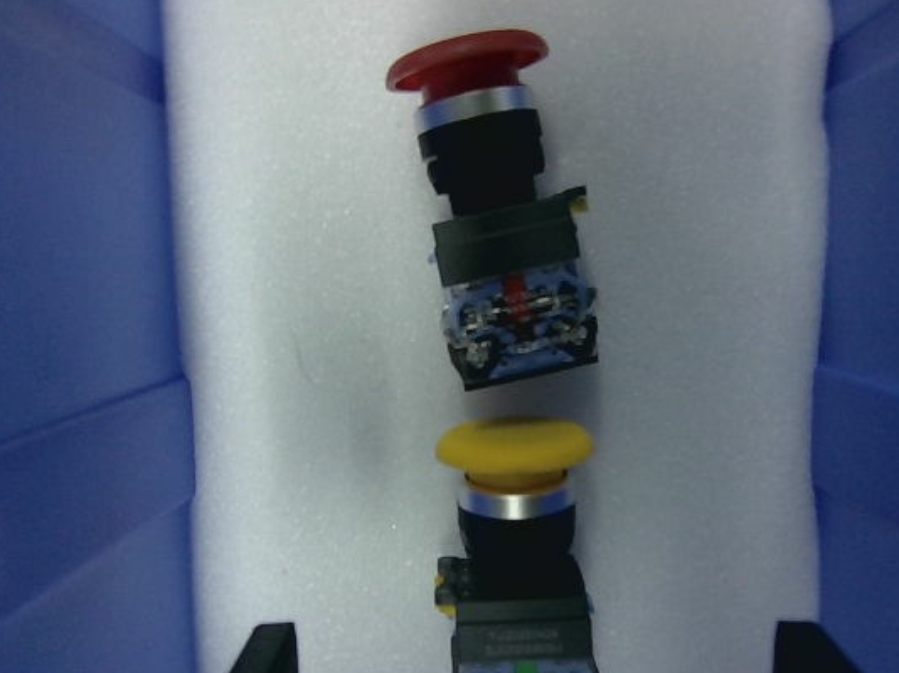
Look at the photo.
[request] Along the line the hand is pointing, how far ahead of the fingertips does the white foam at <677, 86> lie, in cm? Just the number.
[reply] 5.7
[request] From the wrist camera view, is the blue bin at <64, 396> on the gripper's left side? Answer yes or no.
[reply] yes
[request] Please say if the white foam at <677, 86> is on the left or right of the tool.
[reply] right
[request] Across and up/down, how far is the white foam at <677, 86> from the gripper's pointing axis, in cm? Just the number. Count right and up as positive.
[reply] [3.8, 12.2]
